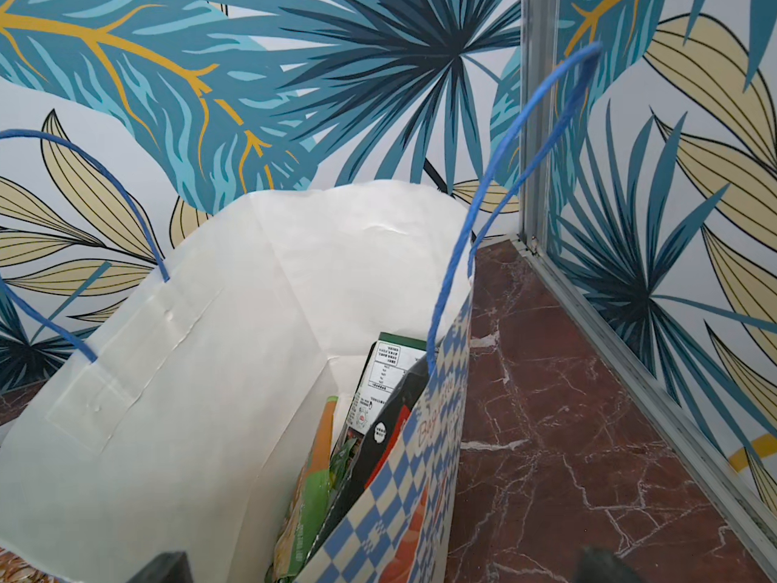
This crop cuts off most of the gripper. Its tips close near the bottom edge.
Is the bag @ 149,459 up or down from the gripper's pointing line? down
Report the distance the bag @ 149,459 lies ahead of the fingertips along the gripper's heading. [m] 0.155 m
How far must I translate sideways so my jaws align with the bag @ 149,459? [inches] left: 6.4 in
